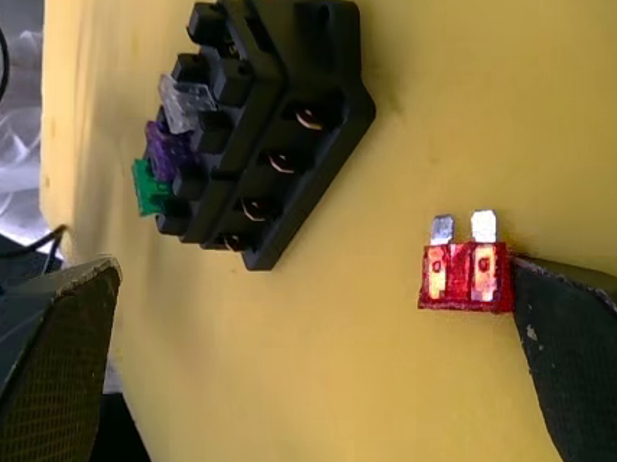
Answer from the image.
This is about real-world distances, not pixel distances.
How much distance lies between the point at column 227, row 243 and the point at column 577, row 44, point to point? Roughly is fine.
They're about 10 centimetres apart.

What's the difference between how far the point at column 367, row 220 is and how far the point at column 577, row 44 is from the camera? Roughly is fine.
by 4 centimetres

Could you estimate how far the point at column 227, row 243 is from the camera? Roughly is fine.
Somewhere near 16 centimetres.

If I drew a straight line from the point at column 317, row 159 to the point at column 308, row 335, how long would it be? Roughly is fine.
The distance is about 5 centimetres.

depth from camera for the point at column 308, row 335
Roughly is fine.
The camera is 16 centimetres from the point at column 308, row 335.

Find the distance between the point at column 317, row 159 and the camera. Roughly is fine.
I'd say 14 centimetres.

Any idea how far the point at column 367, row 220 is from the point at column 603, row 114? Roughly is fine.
Around 6 centimetres.

